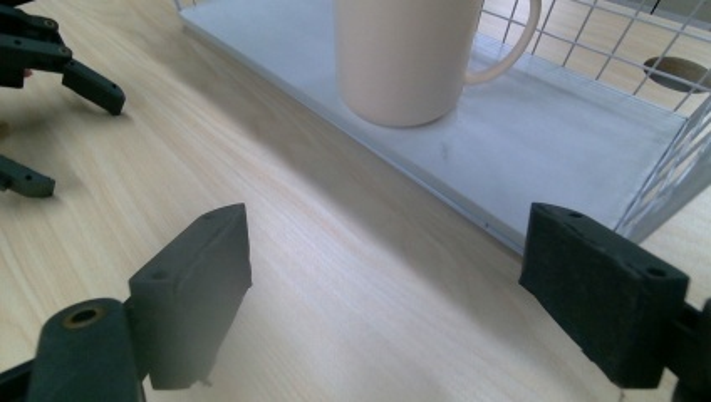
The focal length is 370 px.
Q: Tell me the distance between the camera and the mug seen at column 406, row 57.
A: Around 7.5 in.
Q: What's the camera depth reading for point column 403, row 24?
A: Around 6.9 in.
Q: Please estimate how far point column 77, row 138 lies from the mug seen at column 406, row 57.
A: Around 9.5 in.
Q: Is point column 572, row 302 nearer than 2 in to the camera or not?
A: No.
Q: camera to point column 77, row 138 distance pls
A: Around 10.4 in.
